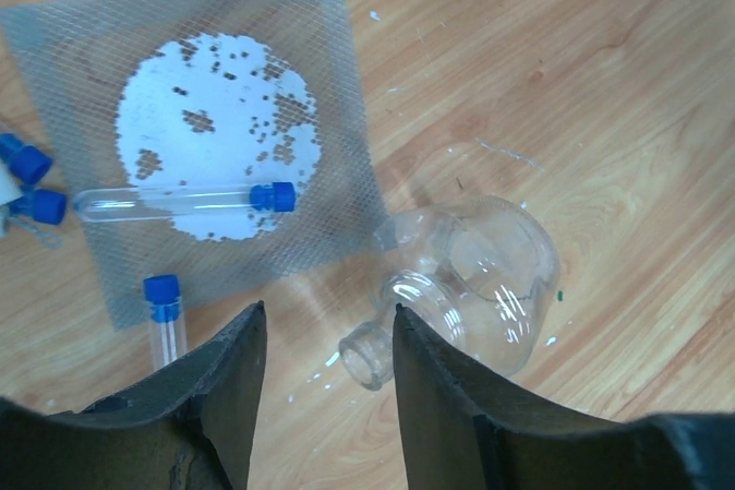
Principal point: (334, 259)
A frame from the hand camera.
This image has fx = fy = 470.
<question>Determine the 3D coordinates of the tiny blue-capped tube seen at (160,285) in the camera frame, defined as x right, y down, z forward, and express them in cm.</question>
<answer>(-6.5, 1.0, 17.6)</answer>
